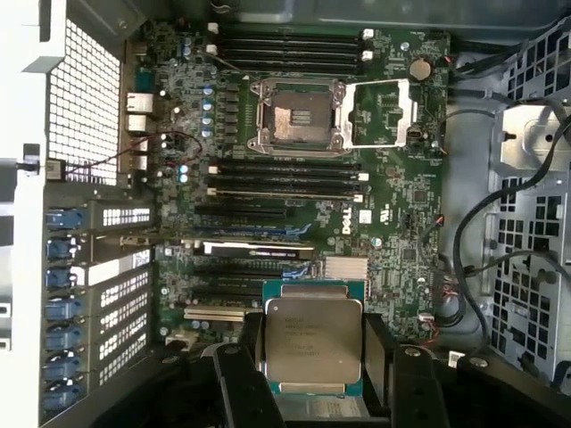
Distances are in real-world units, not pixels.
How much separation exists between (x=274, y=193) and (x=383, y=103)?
14.0cm

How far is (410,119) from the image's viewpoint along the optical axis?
0.312m

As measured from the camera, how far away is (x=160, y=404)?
3.77 inches

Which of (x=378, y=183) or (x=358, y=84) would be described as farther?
(x=378, y=183)

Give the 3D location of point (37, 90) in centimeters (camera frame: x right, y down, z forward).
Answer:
(-14.3, -7.3, 20.0)

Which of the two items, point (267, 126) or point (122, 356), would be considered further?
point (267, 126)

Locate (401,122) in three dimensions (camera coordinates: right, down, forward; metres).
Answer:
(0.103, -0.086, 0.316)

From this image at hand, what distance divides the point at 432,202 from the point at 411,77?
0.125 m

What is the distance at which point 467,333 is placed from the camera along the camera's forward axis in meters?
0.358

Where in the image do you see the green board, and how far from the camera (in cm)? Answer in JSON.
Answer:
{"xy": [393, 224], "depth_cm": 35.1}

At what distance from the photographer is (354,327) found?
0.155 meters

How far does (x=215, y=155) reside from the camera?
350 millimetres

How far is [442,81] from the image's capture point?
346 millimetres

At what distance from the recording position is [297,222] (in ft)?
1.155

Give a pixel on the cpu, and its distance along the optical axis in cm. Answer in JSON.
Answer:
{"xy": [314, 350], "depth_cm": 15.5}

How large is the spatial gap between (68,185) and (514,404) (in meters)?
0.269

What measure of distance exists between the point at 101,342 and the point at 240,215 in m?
0.160

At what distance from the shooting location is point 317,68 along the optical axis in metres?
0.344
